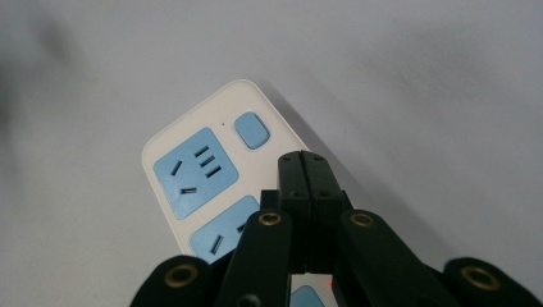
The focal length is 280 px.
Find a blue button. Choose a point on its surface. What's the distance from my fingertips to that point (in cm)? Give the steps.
Where the fingertips would meet: pixel (293, 169), depth ≈ 11.2 cm
Blue button: pixel (251, 129), depth ≈ 12.9 cm
Ahead = object depth - fingertip depth = 12.9 - 11.2 = 1.7 cm
Right of the fingertips ≈ -1.8 cm
Down from the fingertips ≈ -1.7 cm
Distance = √(ahead² + right² + down²) = √(1.7² + (-1.8)² + (-1.7)²) = 3.0 cm
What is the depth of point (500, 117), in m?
0.135
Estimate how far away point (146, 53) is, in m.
0.211
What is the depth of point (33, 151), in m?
0.203
